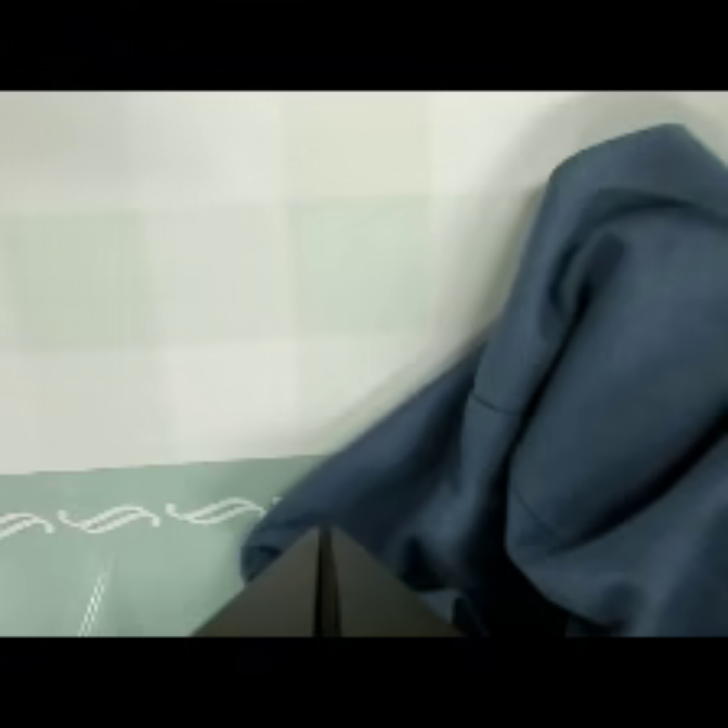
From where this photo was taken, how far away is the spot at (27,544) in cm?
26.5 cm
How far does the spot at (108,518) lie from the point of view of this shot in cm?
26.3 cm
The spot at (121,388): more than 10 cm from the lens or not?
yes
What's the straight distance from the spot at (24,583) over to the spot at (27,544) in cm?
1.8 cm
